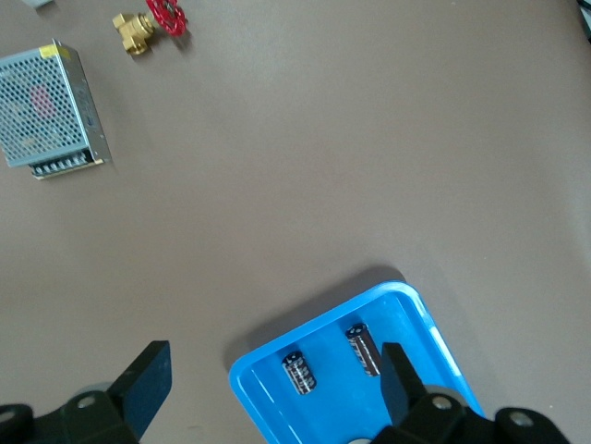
| fingertip plane to the electrolytic capacitor at pixel (296,367) (mm) | 273 |
| wrist image vertical delta from the tool axis to the electrolytic capacitor at pixel (296,367) (mm) | down by 140 |
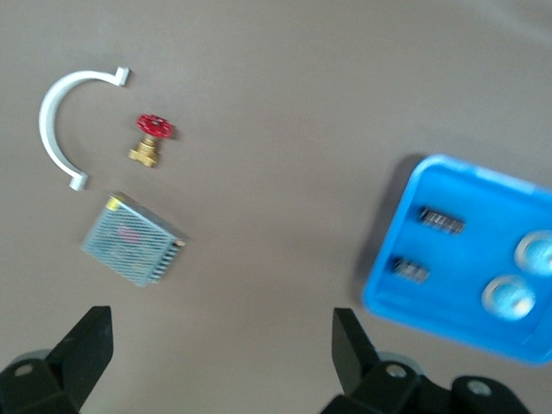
| fingertip plane to the red-handled brass valve at pixel (156,126) (mm) | 391 |
| wrist image vertical delta from the tool axis to the red-handled brass valve at pixel (156,126) (mm) | up by 115 |
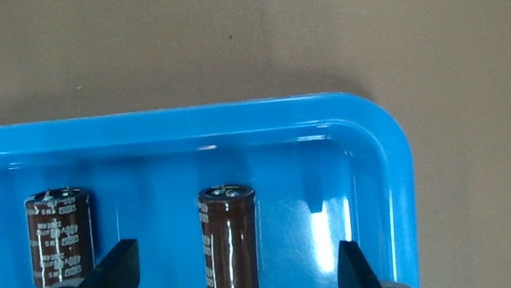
| wrist image vertical delta from the tool axis to the dark brown cylindrical capacitor at pixel (58,214) (mm) | up by 21 |
